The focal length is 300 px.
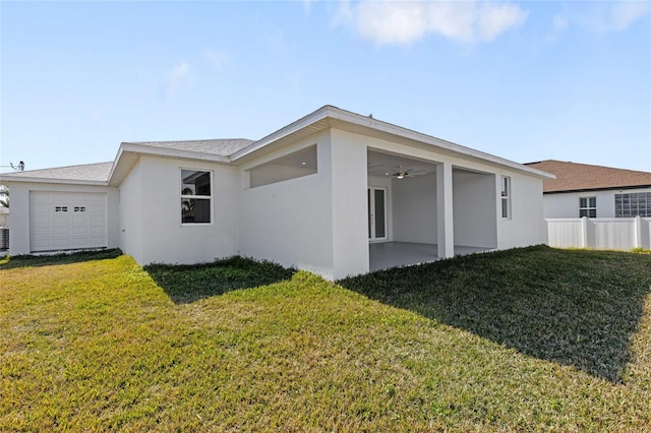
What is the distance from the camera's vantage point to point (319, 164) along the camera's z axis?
600 cm

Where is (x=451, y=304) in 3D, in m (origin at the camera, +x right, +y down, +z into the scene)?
(2.00, 1.40, 4.74)

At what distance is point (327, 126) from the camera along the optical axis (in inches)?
225

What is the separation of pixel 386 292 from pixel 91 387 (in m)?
4.13

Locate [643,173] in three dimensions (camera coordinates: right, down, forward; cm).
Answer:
(1535, -209, 1438)

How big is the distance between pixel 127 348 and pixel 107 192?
11863mm

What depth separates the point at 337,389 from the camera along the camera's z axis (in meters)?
2.57

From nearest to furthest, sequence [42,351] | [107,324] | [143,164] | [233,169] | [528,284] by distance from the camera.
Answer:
[42,351] → [107,324] → [528,284] → [143,164] → [233,169]

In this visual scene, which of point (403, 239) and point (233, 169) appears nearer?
point (233, 169)

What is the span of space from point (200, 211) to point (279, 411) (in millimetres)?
7186

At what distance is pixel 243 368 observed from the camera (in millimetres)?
2889

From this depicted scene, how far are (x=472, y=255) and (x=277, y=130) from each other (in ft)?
21.1

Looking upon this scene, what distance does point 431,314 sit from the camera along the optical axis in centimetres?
428

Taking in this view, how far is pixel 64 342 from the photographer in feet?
11.4

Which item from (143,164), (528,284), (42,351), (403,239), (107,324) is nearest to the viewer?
(42,351)

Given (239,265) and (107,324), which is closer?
(107,324)

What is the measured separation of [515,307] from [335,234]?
3.18m

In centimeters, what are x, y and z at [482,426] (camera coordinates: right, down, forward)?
(113, 151, 214)

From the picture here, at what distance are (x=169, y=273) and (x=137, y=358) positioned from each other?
13.5 feet

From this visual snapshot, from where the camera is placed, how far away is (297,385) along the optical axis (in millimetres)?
2617

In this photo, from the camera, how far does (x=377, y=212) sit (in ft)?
42.0

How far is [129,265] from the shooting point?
801 cm

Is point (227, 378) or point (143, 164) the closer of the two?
point (227, 378)
